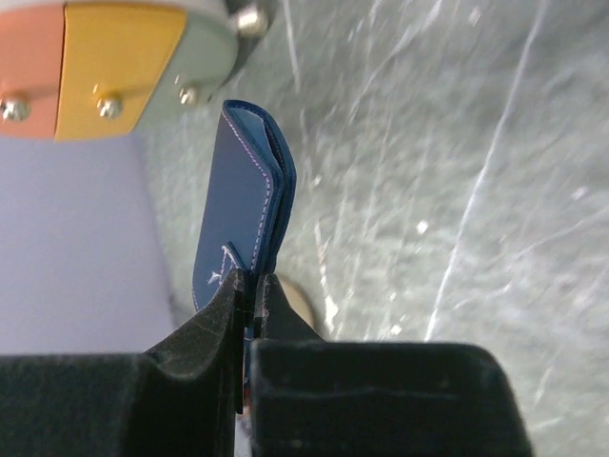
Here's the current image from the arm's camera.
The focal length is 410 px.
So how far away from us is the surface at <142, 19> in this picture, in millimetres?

268 millimetres.

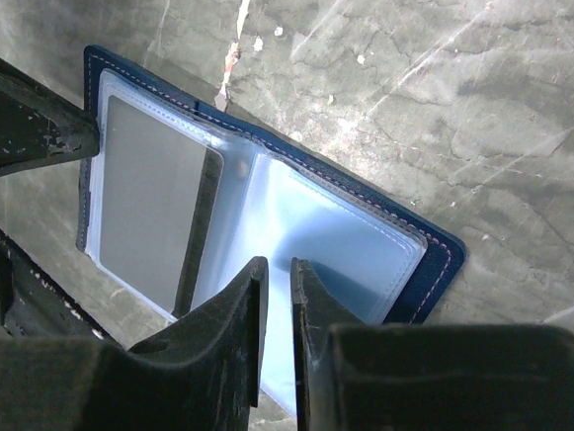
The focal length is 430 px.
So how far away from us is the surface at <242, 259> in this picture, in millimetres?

165 millimetres.

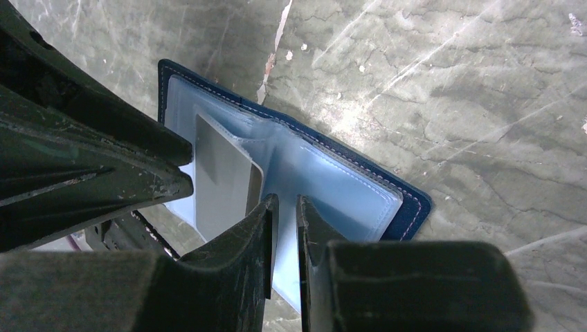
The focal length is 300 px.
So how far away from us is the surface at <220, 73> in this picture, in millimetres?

165 millimetres.

